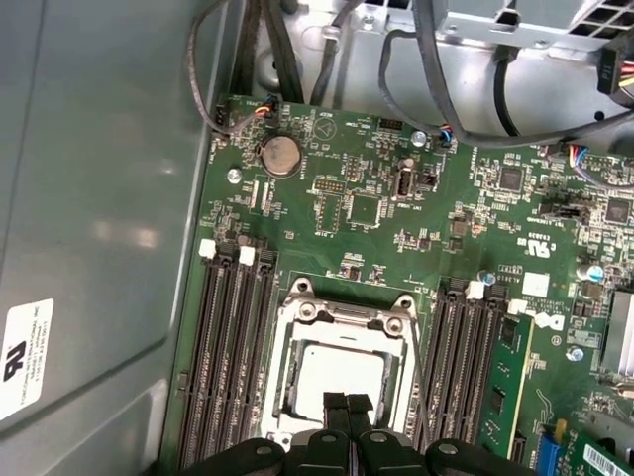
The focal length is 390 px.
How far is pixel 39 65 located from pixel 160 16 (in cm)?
6.8

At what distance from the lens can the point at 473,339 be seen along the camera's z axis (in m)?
0.203

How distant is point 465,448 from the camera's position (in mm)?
99

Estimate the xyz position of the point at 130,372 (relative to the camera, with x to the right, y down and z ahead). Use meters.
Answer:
(-0.081, 0.056, 0.168)

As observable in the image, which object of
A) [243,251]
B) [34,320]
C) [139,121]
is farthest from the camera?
[243,251]

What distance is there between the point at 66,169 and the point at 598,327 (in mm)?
249

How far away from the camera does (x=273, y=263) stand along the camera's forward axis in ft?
0.680

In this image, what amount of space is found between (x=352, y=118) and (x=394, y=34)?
4.9 cm

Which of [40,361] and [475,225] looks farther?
[475,225]

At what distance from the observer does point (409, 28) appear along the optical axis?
0.221 m

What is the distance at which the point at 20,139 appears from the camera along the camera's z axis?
0.091m

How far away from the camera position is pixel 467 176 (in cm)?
20.8

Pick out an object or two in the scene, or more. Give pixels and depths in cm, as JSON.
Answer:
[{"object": "case wall", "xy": [100, 198], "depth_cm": 12.7}]

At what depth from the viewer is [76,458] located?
0.470ft

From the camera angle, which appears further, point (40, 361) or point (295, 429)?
point (295, 429)

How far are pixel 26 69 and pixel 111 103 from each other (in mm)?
35

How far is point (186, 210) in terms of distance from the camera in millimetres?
205

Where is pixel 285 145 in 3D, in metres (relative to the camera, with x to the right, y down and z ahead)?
(-0.016, -0.051, 0.205)
